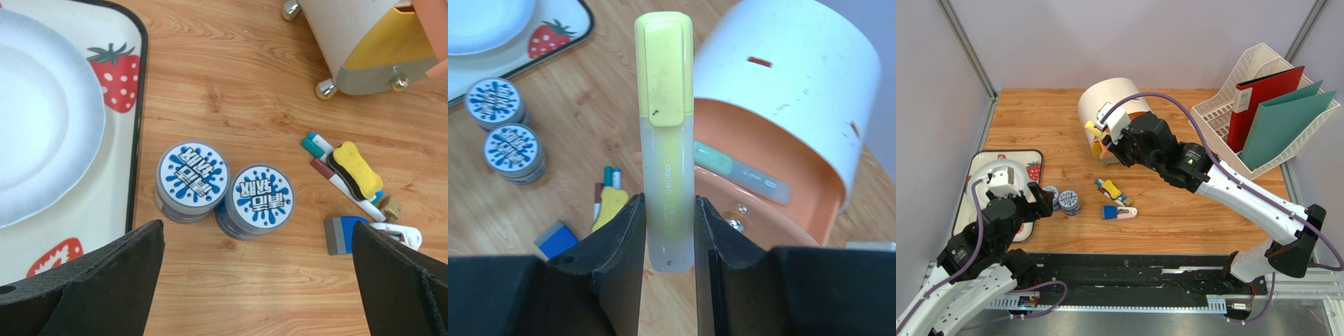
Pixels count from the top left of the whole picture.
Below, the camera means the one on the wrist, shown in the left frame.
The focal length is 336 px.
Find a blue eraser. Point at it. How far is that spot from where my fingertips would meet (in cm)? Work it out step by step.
Where the fingertips would meet: pixel (257, 231), depth: about 14.9 cm
Blue eraser: pixel (343, 233), depth: about 37.9 cm
Forward = object depth - fingertip depth = 37.9 - 14.9 = 23.0 cm
Right of the fingertips: about 9.6 cm
Down from the fingertips: about 3.3 cm
Total distance = sqrt(forward^2 + right^2 + down^2) = sqrt(23.0^2 + 9.6^2 + 3.3^2) = 25.1 cm
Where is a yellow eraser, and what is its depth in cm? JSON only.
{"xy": [354, 166], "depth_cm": 39.9}
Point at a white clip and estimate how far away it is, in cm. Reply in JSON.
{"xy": [401, 232], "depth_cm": 39.9}
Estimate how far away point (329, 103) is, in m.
0.451
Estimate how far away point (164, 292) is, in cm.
32.4
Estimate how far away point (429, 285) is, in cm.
8.2
